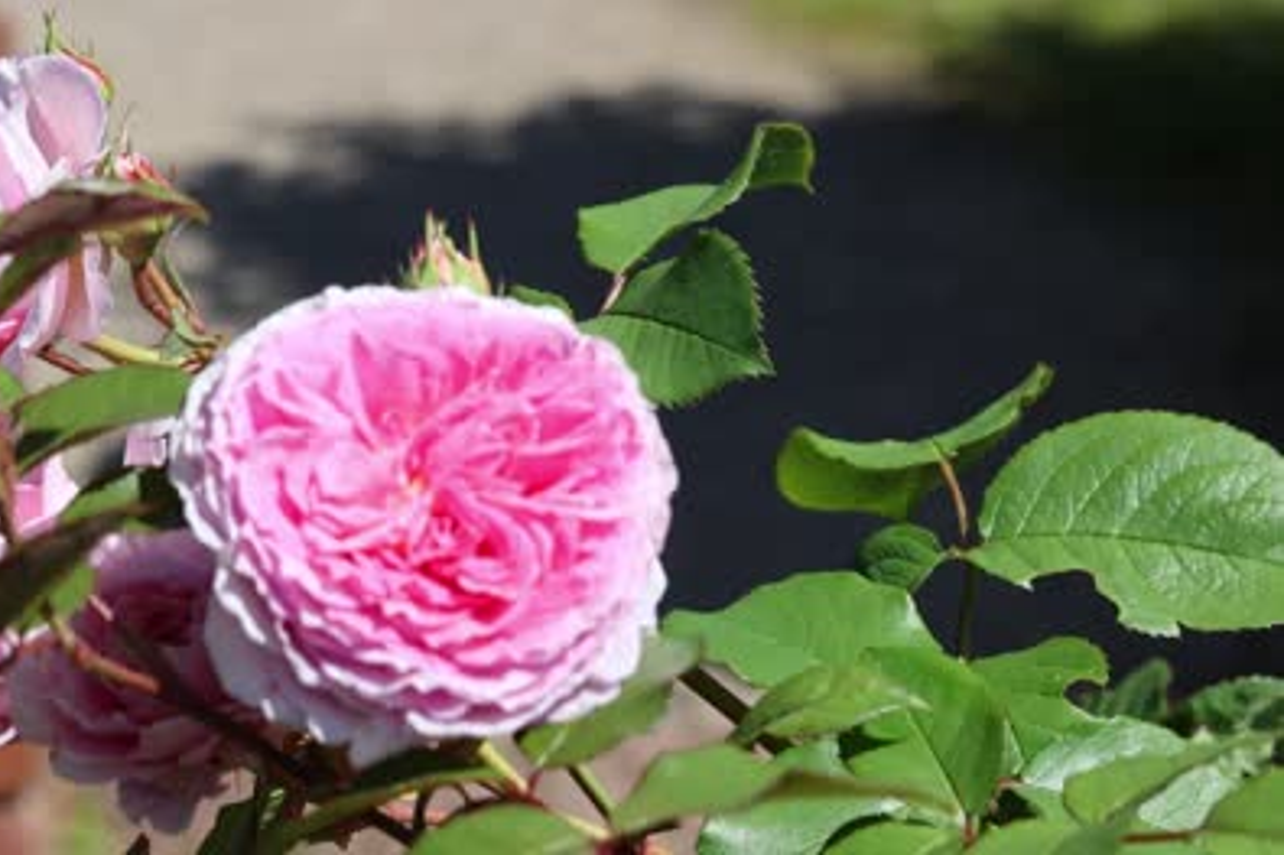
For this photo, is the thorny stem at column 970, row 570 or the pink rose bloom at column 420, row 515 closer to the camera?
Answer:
the pink rose bloom
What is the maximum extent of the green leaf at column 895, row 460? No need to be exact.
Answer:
about 6cm
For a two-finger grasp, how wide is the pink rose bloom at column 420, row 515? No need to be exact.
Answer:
about 8cm
